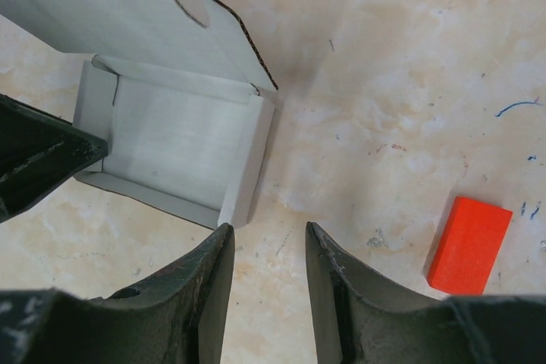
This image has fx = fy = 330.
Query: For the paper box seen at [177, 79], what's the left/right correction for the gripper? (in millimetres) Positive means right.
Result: -61
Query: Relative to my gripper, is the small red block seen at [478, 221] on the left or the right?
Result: right
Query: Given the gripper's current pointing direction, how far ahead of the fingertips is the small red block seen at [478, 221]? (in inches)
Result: 0.4
